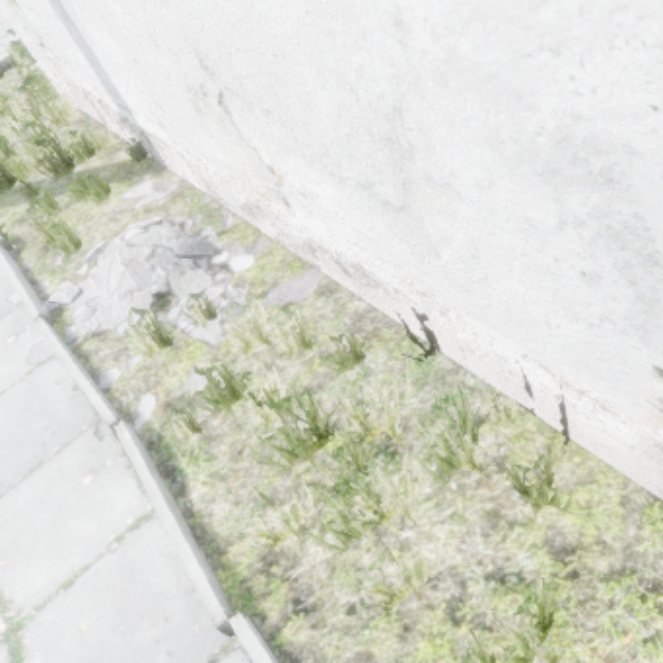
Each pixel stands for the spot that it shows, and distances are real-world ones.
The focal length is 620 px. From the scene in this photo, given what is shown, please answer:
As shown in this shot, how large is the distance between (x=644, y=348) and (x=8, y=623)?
11.6ft

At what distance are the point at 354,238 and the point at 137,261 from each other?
7.34 ft

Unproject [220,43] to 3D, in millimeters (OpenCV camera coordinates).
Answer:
(-547, -1447, 3329)

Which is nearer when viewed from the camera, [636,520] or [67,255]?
[636,520]

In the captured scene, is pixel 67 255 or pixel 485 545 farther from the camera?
pixel 67 255

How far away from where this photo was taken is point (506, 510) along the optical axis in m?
2.86

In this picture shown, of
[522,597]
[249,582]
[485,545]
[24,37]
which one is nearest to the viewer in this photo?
[522,597]

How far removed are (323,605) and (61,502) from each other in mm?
1965

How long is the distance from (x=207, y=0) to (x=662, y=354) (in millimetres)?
2600

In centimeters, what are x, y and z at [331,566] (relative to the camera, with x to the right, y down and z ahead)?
(1, 116, 299)

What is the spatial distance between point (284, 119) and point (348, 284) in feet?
4.18

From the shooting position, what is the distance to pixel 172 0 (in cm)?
349

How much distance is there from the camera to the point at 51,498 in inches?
157

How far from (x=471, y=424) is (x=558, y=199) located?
1435 millimetres

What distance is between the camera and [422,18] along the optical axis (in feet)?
6.34

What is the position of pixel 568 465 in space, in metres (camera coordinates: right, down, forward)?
(1.15, 0.66, 2.89)

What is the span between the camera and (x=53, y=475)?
4121mm

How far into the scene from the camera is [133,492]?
12.4ft

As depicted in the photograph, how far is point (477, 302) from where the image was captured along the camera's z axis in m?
2.85

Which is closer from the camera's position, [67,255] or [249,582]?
[249,582]

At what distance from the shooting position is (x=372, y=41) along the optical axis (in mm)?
2224

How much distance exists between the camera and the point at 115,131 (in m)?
7.52

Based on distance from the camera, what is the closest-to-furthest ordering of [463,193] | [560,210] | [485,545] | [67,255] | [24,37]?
[560,210] → [463,193] → [485,545] → [67,255] → [24,37]
